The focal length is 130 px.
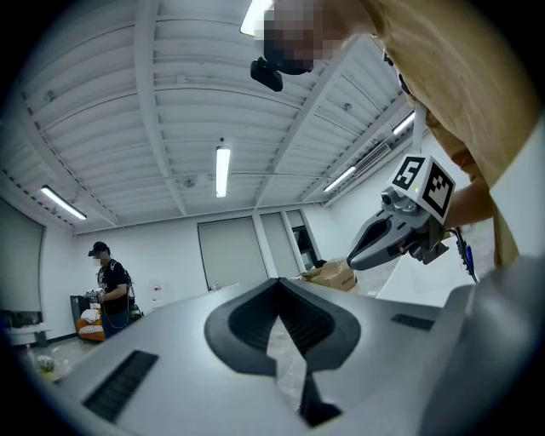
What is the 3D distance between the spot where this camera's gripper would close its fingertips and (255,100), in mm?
1933

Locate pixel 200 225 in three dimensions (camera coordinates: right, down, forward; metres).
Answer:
(-2.053, 0.229, 3.211)

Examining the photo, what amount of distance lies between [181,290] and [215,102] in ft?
11.926

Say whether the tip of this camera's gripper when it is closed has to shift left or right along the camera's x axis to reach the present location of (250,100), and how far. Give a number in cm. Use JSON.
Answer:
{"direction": "left", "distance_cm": 32.0}

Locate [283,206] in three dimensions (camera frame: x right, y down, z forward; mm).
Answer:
(281, -361, 4439)

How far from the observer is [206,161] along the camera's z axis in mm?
1908

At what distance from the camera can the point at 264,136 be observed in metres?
1.856

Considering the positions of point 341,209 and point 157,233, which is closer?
point 157,233

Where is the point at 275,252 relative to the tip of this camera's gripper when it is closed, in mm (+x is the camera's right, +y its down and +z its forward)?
(-21, 1007, 3626)

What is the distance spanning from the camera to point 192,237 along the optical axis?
297.0 cm

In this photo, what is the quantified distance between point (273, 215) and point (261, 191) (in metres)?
1.259

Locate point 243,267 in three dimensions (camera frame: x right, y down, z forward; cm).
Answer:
(-85.0, 136.0, 323.9)

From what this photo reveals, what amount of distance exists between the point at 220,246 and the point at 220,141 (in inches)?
100.02

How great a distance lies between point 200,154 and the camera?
1.739 metres

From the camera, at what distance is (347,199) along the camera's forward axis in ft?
14.526

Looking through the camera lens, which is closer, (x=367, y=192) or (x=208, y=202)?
(x=208, y=202)

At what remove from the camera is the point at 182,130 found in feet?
4.213

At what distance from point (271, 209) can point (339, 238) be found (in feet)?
9.628

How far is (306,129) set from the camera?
1.901 metres

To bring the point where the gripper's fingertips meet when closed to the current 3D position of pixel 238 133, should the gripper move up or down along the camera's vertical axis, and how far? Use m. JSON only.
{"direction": "up", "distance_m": 1.282}

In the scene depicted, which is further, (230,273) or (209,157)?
(230,273)

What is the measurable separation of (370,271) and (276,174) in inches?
131.50

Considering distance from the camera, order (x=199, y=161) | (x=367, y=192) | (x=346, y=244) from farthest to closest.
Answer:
(x=346, y=244) > (x=367, y=192) > (x=199, y=161)

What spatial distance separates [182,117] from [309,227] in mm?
4389

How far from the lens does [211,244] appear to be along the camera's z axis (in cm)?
313.9

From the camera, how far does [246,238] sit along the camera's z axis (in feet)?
11.732

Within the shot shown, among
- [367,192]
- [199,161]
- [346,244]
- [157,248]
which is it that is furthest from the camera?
[346,244]
